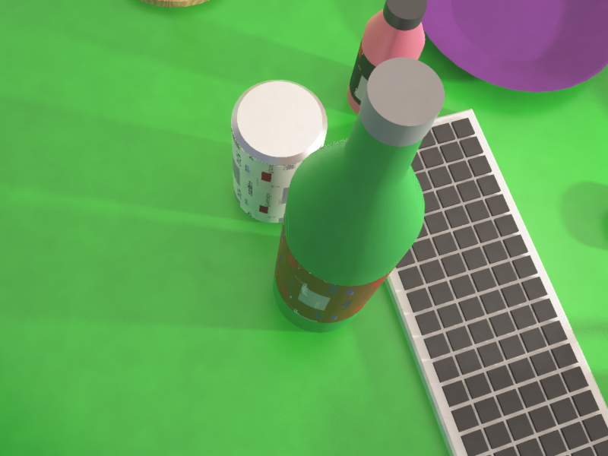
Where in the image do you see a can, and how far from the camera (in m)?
[273,144], 0.434 m

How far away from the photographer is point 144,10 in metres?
0.604

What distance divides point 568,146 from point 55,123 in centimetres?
45.7

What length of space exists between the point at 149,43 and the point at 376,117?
15.94 inches

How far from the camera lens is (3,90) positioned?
1.849ft

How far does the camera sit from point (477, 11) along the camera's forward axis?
2.073 feet

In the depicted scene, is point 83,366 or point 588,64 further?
point 588,64

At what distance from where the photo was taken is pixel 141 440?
0.479 meters

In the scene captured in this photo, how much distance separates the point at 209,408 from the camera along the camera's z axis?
0.491 metres

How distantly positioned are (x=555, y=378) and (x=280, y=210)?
25.1cm

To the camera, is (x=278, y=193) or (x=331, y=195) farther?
(x=278, y=193)

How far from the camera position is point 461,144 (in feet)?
1.860

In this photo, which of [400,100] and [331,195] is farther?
[331,195]

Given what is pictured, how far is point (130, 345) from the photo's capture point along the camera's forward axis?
50.1cm

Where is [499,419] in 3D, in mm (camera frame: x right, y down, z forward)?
(149, 146, 493)

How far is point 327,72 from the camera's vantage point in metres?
0.598

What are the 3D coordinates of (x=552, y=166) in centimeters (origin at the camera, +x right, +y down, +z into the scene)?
(22.5, -5.6, 58.7)

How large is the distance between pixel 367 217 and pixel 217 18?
367 millimetres
